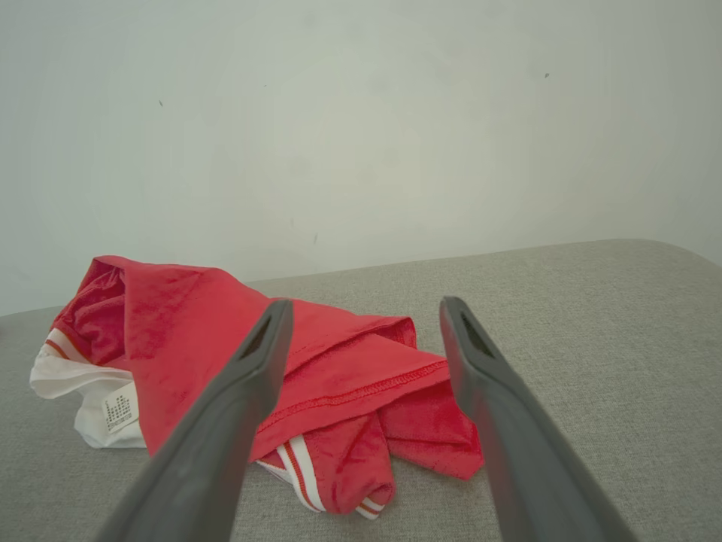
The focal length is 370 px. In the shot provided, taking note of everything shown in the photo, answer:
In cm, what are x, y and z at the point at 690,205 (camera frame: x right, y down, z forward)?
(52.7, -10.7, 56.1)

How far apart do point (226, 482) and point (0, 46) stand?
32.05 inches

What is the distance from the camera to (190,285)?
0.286 metres

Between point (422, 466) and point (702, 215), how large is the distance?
661 millimetres

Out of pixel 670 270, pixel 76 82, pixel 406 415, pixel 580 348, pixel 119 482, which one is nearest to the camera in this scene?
pixel 406 415

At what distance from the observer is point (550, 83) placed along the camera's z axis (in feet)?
1.731

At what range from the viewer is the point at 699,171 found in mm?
543

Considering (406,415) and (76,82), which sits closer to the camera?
(406,415)

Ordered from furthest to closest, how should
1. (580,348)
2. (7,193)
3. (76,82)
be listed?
(7,193) → (76,82) → (580,348)

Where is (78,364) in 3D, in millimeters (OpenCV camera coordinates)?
(-195, 65, 256)

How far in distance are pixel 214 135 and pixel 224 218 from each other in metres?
0.129

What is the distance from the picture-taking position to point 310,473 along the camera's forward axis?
0.188m

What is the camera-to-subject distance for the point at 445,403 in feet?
0.694

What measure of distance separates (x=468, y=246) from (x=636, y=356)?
38.1cm

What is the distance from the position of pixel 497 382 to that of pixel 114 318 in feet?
0.994

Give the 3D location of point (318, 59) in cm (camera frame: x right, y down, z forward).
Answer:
(-5.9, -29.7, 54.5)

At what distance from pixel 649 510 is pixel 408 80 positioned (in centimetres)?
55.0

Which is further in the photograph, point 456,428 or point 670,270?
point 670,270

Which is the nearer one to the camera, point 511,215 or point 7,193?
point 511,215

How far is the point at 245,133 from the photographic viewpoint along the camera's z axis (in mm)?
587

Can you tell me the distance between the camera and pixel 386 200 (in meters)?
0.604

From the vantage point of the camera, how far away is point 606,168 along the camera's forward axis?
0.557 meters

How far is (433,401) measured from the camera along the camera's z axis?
0.689ft
